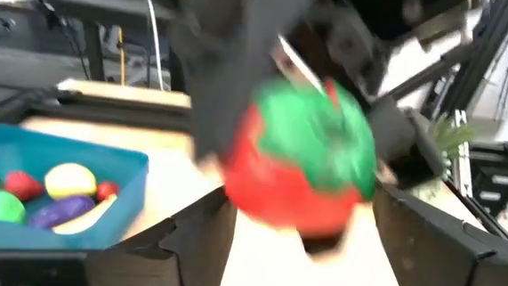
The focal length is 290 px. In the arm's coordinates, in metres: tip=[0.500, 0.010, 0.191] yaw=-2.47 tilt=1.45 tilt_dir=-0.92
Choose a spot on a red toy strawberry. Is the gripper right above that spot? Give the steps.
Red toy strawberry: pixel (21, 185)
Where the gripper would land: below the image
Gap right in the image ≈ -0.262 m
Gap up in the image ≈ 0.161 m
Image right, in the arm's axes = (cos(yaw), sin(yaw)) = (cos(-2.47), sin(-2.47)) = (-0.783, -0.622)
Image up, in the arm's axes = (-sin(yaw), cos(yaw)) = (0.622, -0.783)
Move = gap right · image right + gap up · image up = -0.262 · (-0.783, -0.622) + 0.161 · (0.622, -0.783) = (0.305, 0.037) m
Goal = tip + move = (0.500, 0.010) + (0.305, 0.037) = (0.805, 0.047) m
Distance to move = √(0.305² + 0.037²) = 0.307 m
Lined up (within 0.02 m)? 0.307 ≥ 0.02, so no
